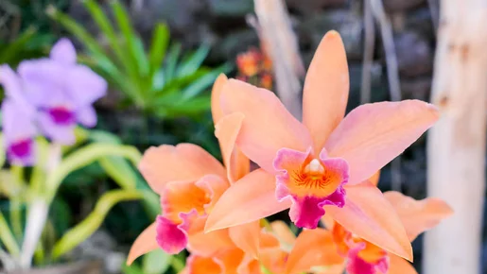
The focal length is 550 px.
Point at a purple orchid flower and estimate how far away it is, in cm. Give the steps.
Location: (61, 92)
Edge pixels: (51, 49), (74, 141)
Apparent size = √((74 − 51)² + (141 − 49)²) = 95 px
Actual size ≈ 9.6 cm
Distance = focal length × actual size ÷ apparent size = 550 × 9.6 ÷ 95 = 55.6 cm
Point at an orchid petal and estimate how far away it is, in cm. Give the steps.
Location: (326, 89)
Edge pixels: (317, 154), (334, 31)
Apparent size = √((334 − 317)² + (154 − 31)²) = 124 px
Actual size ≈ 6.9 cm
Distance = focal length × actual size ÷ apparent size = 550 × 6.9 ÷ 124 = 30.6 cm
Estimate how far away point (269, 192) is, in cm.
30.0
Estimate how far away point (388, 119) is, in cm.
29.7
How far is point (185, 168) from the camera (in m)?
0.327
